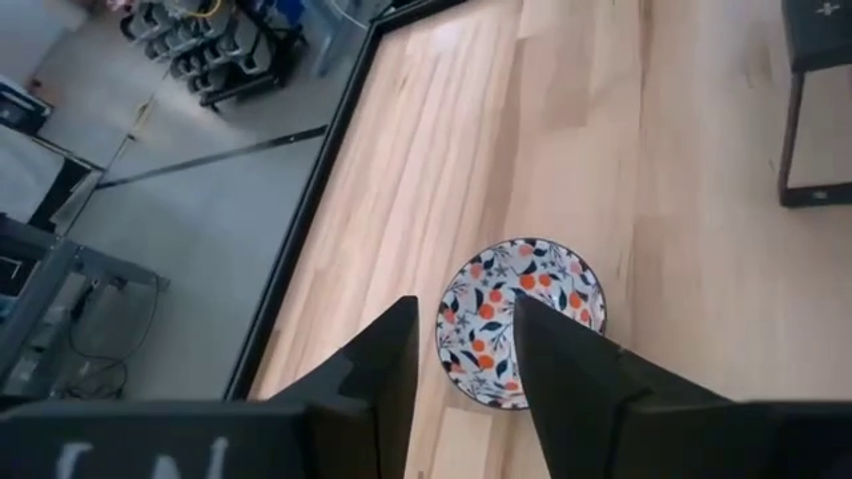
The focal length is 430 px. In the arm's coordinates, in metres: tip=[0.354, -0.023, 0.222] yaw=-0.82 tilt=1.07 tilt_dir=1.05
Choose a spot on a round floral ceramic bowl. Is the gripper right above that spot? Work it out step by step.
Round floral ceramic bowl: at (527, 266)
Where the gripper would land: (624, 465)
Gap right in the picture ≈ -0.029 m
Gap up in the picture ≈ 0.132 m
Picture right, in the arm's axes = (cos(yaw), sin(yaw)) = (cos(-0.82), sin(-0.82)) = (0.682, -0.731)
Picture up, in the arm's axes = (-sin(yaw), cos(yaw)) = (0.731, 0.682)
Move = gap right × picture right + gap up × picture up = -0.029 × (0.682, -0.731) + 0.132 × (0.731, 0.682) = (0.077, 0.111) m
Target = tip + move = (0.354, -0.023) + (0.077, 0.111) = (0.431, 0.088) m
Length of the move = √(0.077² + 0.111²) = 0.135 m
Lined up (within 0.02 m)? 0.135 ≥ 0.02, so no
